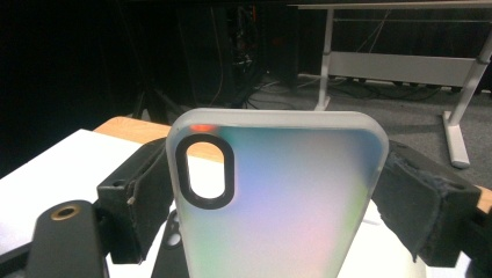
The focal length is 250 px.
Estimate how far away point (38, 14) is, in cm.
100.8
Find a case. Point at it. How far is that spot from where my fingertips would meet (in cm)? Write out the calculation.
Where the fingertips would meet: at (265, 152), depth ~ 11.2 cm
Case: at (274, 229), depth ~ 8.7 cm
Forward = object depth - fingertip depth = 8.7 - 11.2 = -2.5 cm
Right of the fingertips ~ 0.1 cm
Down from the fingertips ~ 2.5 cm
Straight-line distance = sqrt(forward**2 + right**2 + down**2) = sqrt((-2.5)**2 + 0.1**2 + 2.5**2) = 3.5 cm
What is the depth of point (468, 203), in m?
0.063
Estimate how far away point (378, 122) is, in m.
1.590
